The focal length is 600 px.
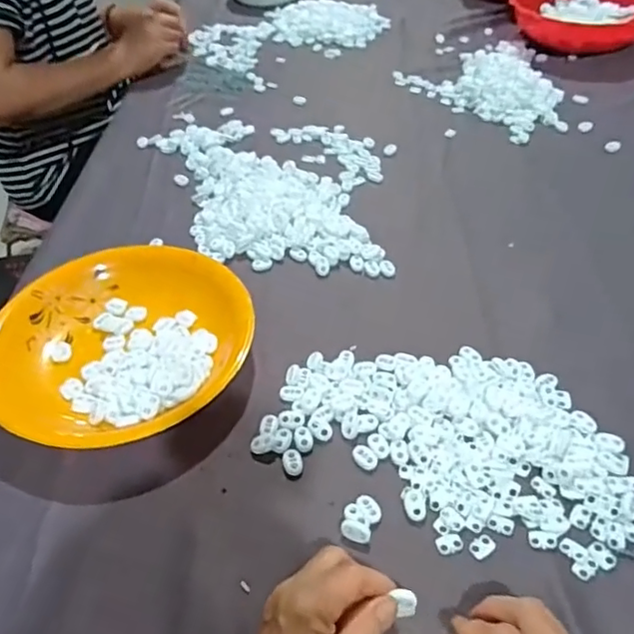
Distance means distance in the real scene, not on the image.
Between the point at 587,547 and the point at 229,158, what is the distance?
627 mm

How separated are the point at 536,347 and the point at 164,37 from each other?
0.83 metres

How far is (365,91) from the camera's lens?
98.2 centimetres

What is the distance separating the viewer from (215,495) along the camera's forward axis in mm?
469

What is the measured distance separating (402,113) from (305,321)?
1.552 ft

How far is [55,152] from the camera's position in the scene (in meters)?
1.07

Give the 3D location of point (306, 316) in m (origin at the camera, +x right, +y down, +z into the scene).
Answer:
(-0.012, -0.001, 0.613)

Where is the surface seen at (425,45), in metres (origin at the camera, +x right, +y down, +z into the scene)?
(0.199, -0.499, 1.102)

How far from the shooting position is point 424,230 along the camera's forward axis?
2.262 ft

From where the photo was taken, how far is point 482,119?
897mm

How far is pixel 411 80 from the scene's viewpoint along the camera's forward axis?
100.5 cm

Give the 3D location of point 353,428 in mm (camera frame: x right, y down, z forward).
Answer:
(31, 94, 504)

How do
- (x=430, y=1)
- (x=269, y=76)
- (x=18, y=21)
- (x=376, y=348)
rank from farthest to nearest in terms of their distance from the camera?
(x=430, y=1)
(x=269, y=76)
(x=18, y=21)
(x=376, y=348)

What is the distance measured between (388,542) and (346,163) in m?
0.53

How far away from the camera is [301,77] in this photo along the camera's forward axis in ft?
3.36

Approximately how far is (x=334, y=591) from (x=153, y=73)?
3.228 ft

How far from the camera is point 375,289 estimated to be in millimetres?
639

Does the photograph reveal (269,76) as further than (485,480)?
Yes

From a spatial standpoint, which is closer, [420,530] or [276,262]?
[420,530]

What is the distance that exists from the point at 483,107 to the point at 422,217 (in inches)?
12.06

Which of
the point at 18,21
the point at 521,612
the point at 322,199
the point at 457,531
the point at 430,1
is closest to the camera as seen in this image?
the point at 521,612

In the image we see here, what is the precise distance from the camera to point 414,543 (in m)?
0.44
